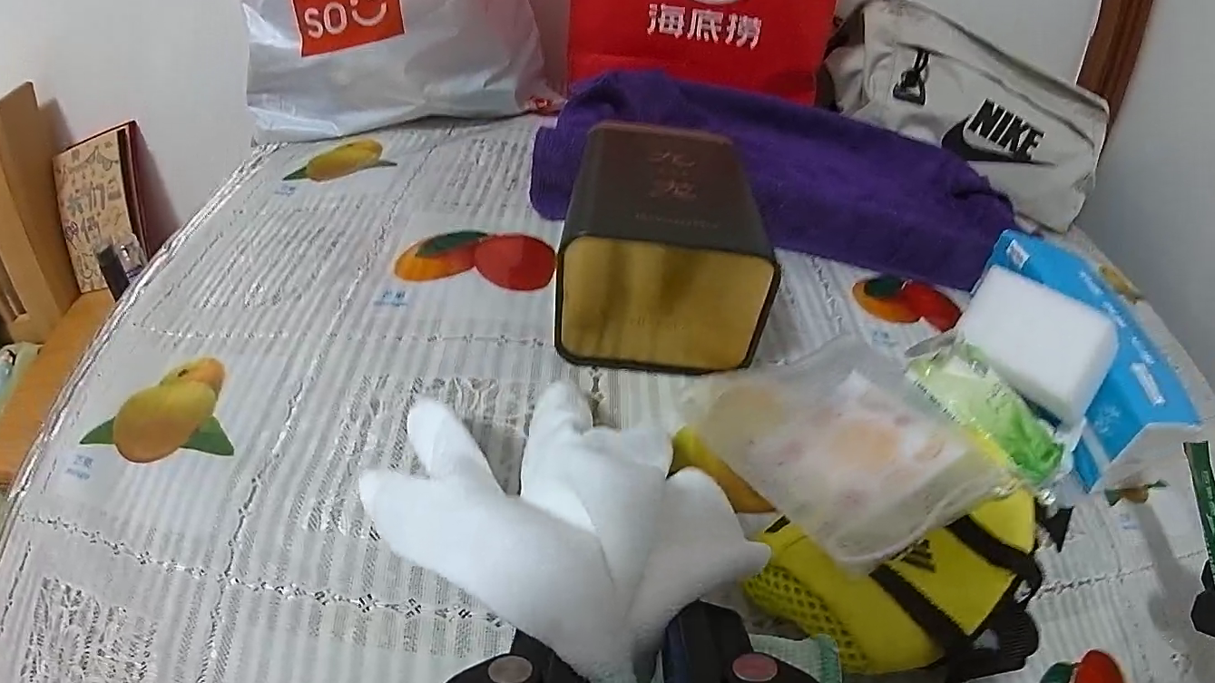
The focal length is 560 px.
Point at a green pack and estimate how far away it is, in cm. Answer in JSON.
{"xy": [991, 398], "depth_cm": 19.8}
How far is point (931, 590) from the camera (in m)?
0.15
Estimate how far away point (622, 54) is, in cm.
40.9
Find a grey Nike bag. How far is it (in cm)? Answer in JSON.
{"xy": [973, 99], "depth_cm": 39.4}
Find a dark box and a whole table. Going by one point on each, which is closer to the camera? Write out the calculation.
Dark box: at (664, 262), depth ≈ 19.0 cm
Whole table: at (210, 298), depth ≈ 23.4 cm
Comparison: 19.0 < 23.4
Closer: dark box
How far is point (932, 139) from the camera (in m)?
0.43
